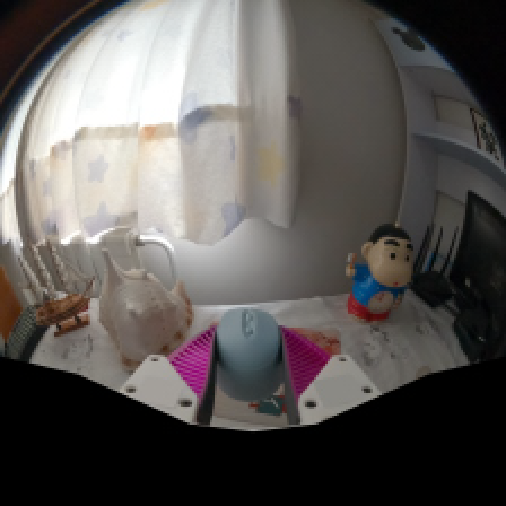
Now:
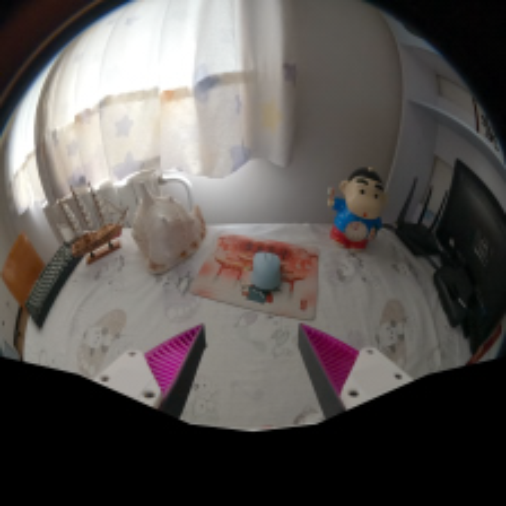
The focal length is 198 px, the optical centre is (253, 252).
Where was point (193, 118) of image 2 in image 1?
[176, 164]
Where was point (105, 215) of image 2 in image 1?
[67, 284]
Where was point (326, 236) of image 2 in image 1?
[343, 310]
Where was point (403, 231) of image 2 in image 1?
[418, 285]
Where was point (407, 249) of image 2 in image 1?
[425, 304]
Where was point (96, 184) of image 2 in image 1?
[66, 236]
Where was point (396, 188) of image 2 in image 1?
hidden
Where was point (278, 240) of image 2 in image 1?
[289, 326]
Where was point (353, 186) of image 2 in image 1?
[380, 249]
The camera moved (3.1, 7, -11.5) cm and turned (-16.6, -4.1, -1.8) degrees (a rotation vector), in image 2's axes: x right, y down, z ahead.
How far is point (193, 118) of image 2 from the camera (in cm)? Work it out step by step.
Match in image 1: (176, 164)
Lens distortion: too large to triangulate
Depth ≈ 46.0 cm
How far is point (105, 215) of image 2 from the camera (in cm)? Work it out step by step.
Match in image 1: (67, 284)
Lens distortion: too large to triangulate
Depth ≈ 40.3 cm
